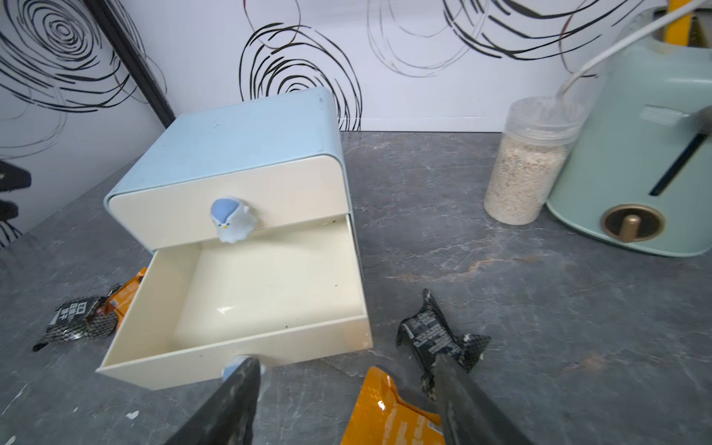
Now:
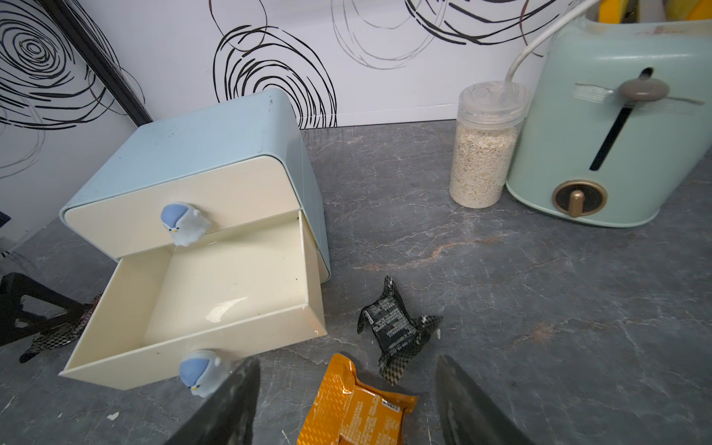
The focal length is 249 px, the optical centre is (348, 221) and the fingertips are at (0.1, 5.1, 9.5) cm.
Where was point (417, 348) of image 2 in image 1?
[462, 368]
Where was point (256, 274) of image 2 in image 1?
[293, 277]
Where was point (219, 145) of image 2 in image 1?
[273, 140]
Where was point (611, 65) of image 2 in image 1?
[688, 88]
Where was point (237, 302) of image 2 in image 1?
[276, 306]
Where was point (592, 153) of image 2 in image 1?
[654, 178]
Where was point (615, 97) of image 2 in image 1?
[691, 122]
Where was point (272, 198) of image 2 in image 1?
[324, 200]
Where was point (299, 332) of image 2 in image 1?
[348, 343]
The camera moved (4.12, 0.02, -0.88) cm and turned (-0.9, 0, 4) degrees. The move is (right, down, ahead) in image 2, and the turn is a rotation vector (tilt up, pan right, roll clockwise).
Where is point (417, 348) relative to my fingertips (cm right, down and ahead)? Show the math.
In image 1: (462, 368)
Lens distortion: small
With the camera's turn undone = (462, 368) rotated by (0.9, 0, -4) degrees = (471, 355)
Shift in x = 471 − 417 = 54 px
Pixels from centre = 471 − 348 = 123 px
Depth = (focal length × move right − pixels from centre × move ahead) ÷ shift = (249 × 4.12 − 123 × (-0.88)) ÷ 54 = (1025.88 − (-108.24)) ÷ 54 = 1134.12 ÷ 54 = 21.0 cm
Right of the camera ≈ 5.8 cm
Down from the camera ≈ 10.0 cm
Offset = (right, down, depth) − fingertips = (5.8, 10.0, 21.0) − (0.1, 5.1, 9.5) = (5.7, 4.9, 11.5) cm
If I closed now, would that point be between the fingertips? no
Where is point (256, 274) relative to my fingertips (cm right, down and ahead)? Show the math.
In image 1: (293, 277)
Lens distortion: small
With the camera's turn undone = (293, 277) rotated by (0.9, 0, -4) degrees = (297, 277)
Shift in x = 297 − 256 = 41 px
Pixels from centre = 297 − 348 = -51 px
Depth = (focal length × move right − pixels from centre × move ahead) ÷ shift = (249 × 4.12 − (-51) × (-0.88)) ÷ 41 = (1025.88 − 44.88) ÷ 41 = 981 ÷ 41 = 23.9 cm
Right of the camera ≈ -8.8 cm
Down from the camera ≈ 4.7 cm
Offset = (right, down, depth) − fingertips = (-8.8, 4.7, 23.9) − (0.1, 5.1, 9.5) = (-8.9, -0.4, 14.4) cm
If I closed now, would that point be between the fingertips? no
